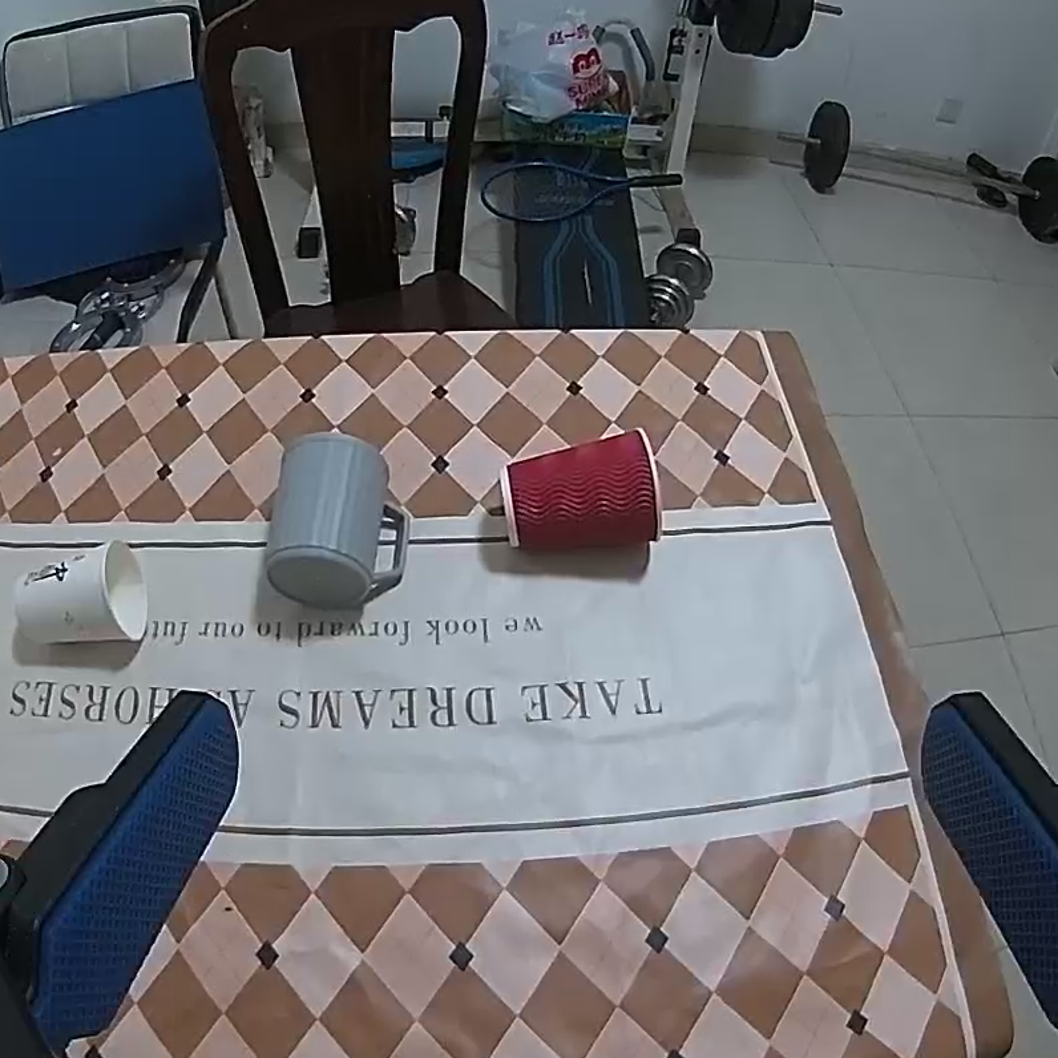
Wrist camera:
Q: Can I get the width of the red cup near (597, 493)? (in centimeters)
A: Approximately 7.0 cm
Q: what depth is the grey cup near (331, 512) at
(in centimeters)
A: Approximately 51.6 cm
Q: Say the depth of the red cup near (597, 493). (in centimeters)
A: Approximately 55.7 cm
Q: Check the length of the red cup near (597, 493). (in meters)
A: Approximately 0.103 m
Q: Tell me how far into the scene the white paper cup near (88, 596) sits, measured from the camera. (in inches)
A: Approximately 18.4 in
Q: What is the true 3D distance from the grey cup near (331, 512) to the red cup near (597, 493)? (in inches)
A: Approximately 7.0 in
